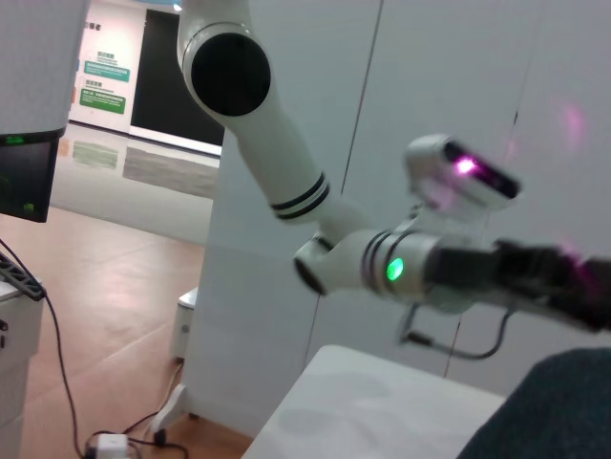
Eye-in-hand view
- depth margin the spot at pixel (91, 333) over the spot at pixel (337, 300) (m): 0.76
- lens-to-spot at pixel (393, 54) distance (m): 1.26
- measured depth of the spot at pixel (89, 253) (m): 3.18
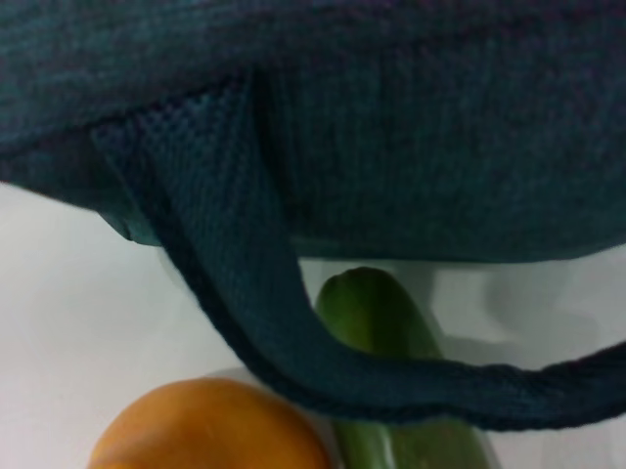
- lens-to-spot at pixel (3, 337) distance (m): 0.26
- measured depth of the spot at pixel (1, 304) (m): 0.27
